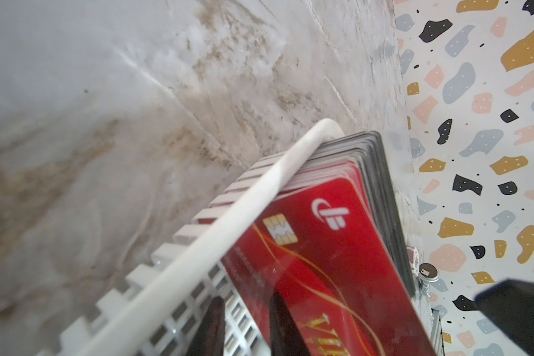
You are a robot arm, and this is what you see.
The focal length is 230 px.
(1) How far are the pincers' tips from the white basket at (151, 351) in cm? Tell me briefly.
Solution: Distance from the fingertips to the white basket: 3.7 cm.
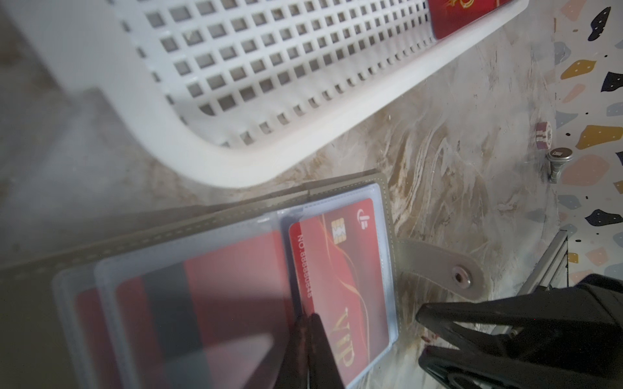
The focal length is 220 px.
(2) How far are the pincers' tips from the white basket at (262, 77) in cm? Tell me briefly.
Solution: Distance from the fingertips to the white basket: 10.2 cm.
